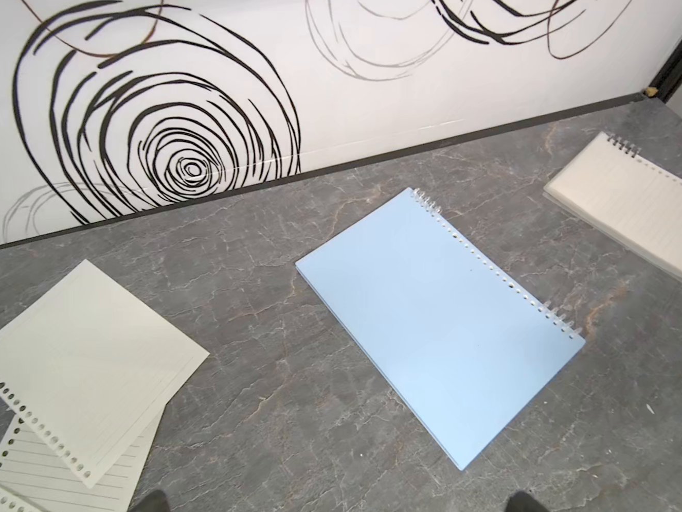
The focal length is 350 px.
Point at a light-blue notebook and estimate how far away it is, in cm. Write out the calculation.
Pixel: (461, 338)
Edge pixels: (346, 228), (524, 406)
Apparent size = √((524 - 346)² + (406 - 228)²) = 252 px
Actual size ≈ 26.3 cm
Depth = focal length × actual size / apparent size = 350 × 26.3 / 252 = 36.5 cm
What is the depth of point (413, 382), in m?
0.34
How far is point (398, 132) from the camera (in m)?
0.51
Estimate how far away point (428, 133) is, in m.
0.53
